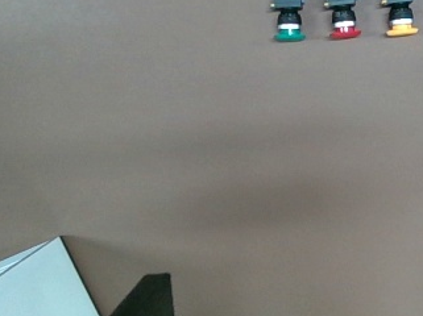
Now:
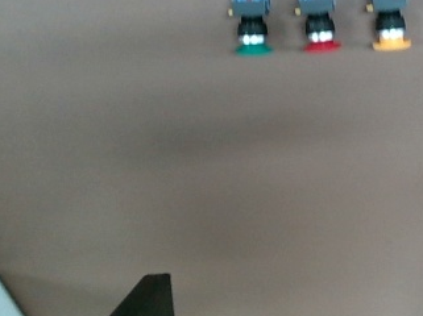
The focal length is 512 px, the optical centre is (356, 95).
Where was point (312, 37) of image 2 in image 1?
[337, 26]
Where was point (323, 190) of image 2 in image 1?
[344, 160]
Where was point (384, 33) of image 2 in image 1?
[395, 22]
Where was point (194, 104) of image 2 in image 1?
[238, 83]
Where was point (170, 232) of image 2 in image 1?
[212, 198]
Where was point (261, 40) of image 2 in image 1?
[296, 28]
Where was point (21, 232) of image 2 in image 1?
[85, 197]
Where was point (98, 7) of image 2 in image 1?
[166, 2]
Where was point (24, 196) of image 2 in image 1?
[90, 164]
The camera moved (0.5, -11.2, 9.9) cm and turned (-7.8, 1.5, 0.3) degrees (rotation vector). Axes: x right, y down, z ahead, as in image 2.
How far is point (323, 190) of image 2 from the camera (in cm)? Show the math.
Match in image 1: (344, 160)
Lens distortion: small
Corrected for the turn = (344, 160) rotated by (7.8, -1.5, -0.3) degrees = (331, 90)
Parallax in y = 90 - 190 = -100 px
Pixels from centre = 90 - 95 = -5 px
Depth = (focal length · move down - pixels from centre · move ahead) / parallax = (512 · (-11.2) - (-5) · 9.9) / (-100) = (-5734.4 - (-49.5)) / (-100) = -5684.9 / (-100) = 56.8 cm
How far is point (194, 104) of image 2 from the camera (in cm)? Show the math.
Match in image 1: (238, 83)
Lens distortion: small
Corrected for the turn = (238, 83) rotated by (7.8, -1.5, -0.3) degrees = (222, 13)
Parallax in y = 13 - 104 = -91 px
Pixels from centre = 13 - 95 = -82 px
Depth = (focal length · move down - pixels from centre · move ahead) / parallax = (512 · (-11.2) - (-82) · 9.9) / (-91) = (-5734.4 - (-811.8)) / (-91) = -4922.6 / (-91) = 54.1 cm
